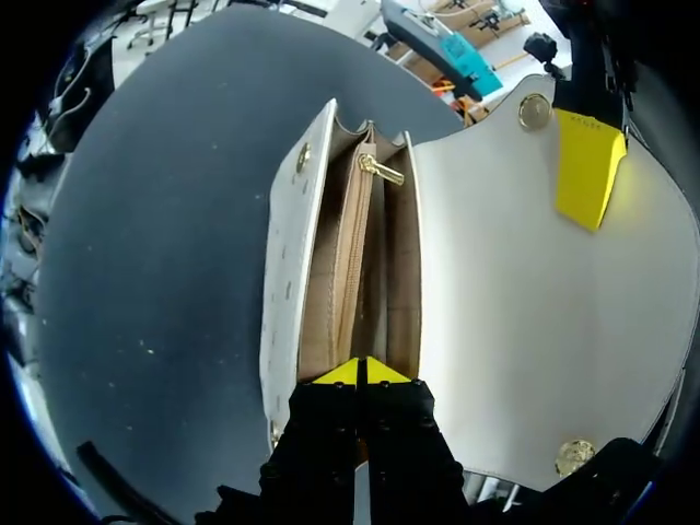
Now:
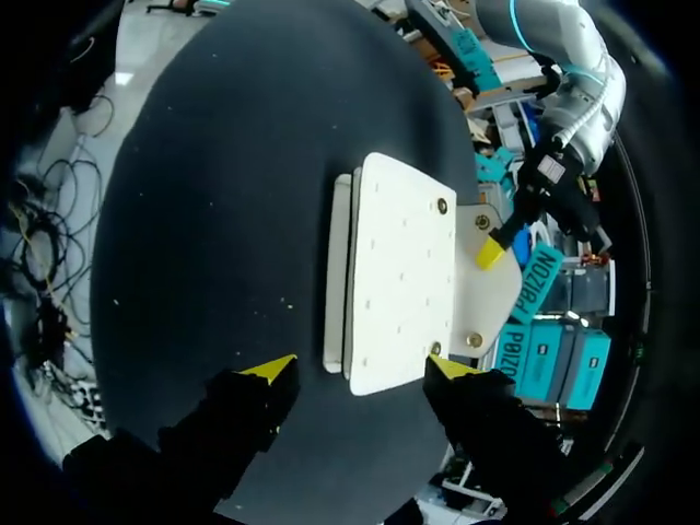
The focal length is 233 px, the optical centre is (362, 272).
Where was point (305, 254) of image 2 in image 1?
[166, 296]
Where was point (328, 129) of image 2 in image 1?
[211, 152]
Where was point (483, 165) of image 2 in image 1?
hidden
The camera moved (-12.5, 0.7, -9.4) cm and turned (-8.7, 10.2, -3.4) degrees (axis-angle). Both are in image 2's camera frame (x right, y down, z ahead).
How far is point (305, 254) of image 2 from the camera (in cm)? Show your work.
Match in image 1: (166, 296)
Lens distortion: too large to triangulate
Depth by eye ≈ 19.8 cm
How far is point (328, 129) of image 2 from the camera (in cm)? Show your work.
Match in image 1: (211, 152)
Lens distortion: too large to triangulate
Depth by eye ≈ 21.1 cm
